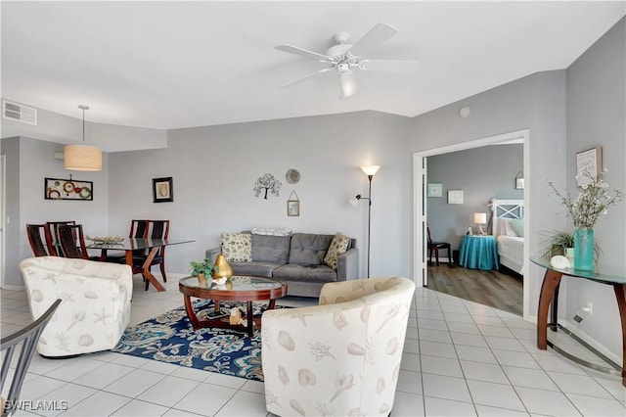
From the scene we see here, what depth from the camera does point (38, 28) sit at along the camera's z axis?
8.31 ft

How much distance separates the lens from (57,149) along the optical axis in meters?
5.28

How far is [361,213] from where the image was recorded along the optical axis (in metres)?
4.73

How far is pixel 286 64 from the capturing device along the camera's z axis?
315 centimetres

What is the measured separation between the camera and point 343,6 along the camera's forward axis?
2236 millimetres

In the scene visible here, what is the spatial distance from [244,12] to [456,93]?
282 cm

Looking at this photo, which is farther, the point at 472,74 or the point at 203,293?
the point at 472,74

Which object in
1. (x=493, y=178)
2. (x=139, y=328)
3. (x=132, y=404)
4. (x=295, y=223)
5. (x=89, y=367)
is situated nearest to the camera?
(x=132, y=404)

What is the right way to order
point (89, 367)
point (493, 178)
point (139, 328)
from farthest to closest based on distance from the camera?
1. point (493, 178)
2. point (139, 328)
3. point (89, 367)

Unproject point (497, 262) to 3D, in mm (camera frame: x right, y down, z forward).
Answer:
(3615, 1064, 6172)

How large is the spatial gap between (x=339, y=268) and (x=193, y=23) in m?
2.89

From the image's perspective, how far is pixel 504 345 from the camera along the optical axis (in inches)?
112

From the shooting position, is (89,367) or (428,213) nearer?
(89,367)

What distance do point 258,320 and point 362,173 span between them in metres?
2.60

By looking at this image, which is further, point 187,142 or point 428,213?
point 428,213

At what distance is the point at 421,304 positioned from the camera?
4023mm

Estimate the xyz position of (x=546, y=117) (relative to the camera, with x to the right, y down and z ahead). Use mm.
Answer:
(2492, -967, 3363)

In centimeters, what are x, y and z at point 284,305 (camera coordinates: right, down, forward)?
(-37, 123, 398)

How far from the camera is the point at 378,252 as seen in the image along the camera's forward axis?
185 inches

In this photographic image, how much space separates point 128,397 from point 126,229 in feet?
15.5

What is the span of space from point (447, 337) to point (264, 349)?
2064 millimetres

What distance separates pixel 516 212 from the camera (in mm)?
6617

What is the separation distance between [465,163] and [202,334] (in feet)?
20.6
